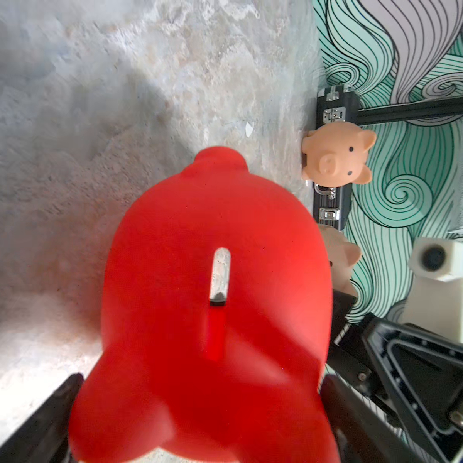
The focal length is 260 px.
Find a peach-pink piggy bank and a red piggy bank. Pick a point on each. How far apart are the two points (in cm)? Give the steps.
Peach-pink piggy bank: at (337, 145), depth ≈ 43.0 cm
Red piggy bank: at (232, 404), depth ≈ 7.7 cm
Offset across the image ≈ 28.8 cm
Depth offset = 43.0 - 7.7 = 35.3 cm
Straight-line distance = √(offset across the image² + depth offset²) = √(28.8² + 35.3²) = 45.6 cm
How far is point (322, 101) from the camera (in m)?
0.535
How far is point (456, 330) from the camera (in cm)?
17.9
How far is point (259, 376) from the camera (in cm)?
7.8
